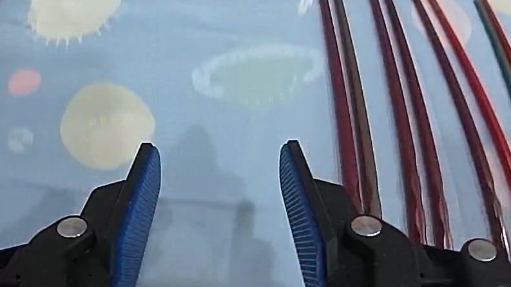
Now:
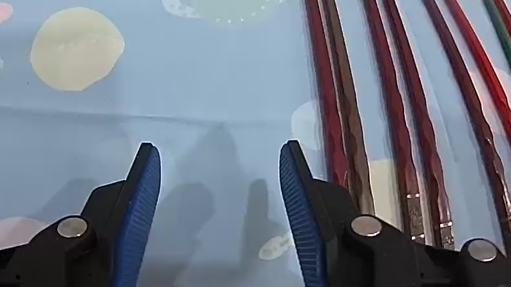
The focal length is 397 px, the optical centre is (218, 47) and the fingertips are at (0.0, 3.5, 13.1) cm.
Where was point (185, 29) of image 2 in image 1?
[215, 110]
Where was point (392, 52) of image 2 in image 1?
[412, 130]
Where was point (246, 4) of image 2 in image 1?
[274, 85]
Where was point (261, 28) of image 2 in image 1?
[290, 112]
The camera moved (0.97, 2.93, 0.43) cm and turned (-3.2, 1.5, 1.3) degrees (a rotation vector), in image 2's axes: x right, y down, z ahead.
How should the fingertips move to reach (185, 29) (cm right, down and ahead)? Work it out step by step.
Same point in image 1: (215, 110)
Lens distortion: small
Corrected for the turn = (215, 110) rotated by (3.2, -1.5, -1.3) degrees = (206, 88)
Disparity in y = 88 - 29 = 59 px
Pixels from centre = 88 - 47 = 41 px
Depth = (focal length × move down - pixels from centre × move ahead) / disparity = (397 × 2.93 - 41 × 0.43) / 59 = (1163.21 - 17.63) / 59 = 1145.58 / 59 = 19.4 cm
Right of the camera = (x - centre x) × depth / focal length = (185 - 218) × 19.4 / 397 = -1.6 cm
Down from the camera = (y - centre y) × depth / focal length = (29 - 47) × 19.4 / 397 = -0.9 cm
Offset = (right, down, depth) - fingertips = (-1.6, -0.9, 19.4) - (0.0, 3.5, 13.1) = (-1.6, -4.4, 6.3) cm
Between the fingers? no
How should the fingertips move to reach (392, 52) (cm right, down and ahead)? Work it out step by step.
Same point in image 1: (412, 130)
Lens distortion: too large to triangulate
Estimated depth ≈ 19.0 cm
Right of the camera ≈ 8.9 cm
Down from the camera ≈ 0.2 cm
Offset = (right, down, depth) - fingertips = (8.9, 0.2, 19.0) - (0.0, 3.5, 13.1) = (8.9, -3.3, 5.9) cm
Between the fingers? no
